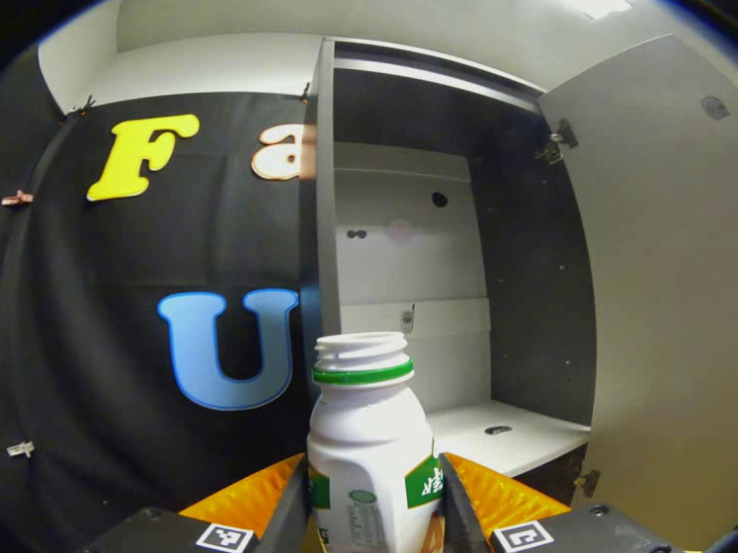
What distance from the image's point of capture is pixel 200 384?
597 mm

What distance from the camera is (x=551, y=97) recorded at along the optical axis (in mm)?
374

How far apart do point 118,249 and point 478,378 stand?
896 millimetres

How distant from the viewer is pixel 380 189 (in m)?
0.62

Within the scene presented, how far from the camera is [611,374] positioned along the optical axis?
1.032 ft

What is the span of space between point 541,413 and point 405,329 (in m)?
0.31

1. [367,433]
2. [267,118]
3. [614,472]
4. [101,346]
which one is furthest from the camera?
[267,118]

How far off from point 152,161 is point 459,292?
86.0 cm

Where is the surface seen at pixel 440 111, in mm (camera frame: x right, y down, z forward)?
(117, -321, 460)

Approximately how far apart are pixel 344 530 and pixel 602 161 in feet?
1.64

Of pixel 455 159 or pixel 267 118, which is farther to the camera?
pixel 267 118

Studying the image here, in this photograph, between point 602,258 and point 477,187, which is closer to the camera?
point 602,258

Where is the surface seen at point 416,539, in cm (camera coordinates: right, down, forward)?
(1.8, 11.4, 8.0)

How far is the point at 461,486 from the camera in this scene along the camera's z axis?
9.0cm

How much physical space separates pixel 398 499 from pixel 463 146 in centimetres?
70.6

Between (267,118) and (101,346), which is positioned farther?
(267,118)

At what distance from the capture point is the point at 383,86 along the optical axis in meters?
0.38

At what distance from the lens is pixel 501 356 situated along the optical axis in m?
0.58

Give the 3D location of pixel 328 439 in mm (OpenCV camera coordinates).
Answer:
(-14, 64, 96)

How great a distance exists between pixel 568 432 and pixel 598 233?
1.100 ft

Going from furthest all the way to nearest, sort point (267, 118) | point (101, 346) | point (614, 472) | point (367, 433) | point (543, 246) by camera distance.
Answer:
point (267, 118) → point (101, 346) → point (543, 246) → point (614, 472) → point (367, 433)

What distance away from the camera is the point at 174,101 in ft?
2.31

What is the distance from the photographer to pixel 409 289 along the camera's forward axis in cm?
59.4
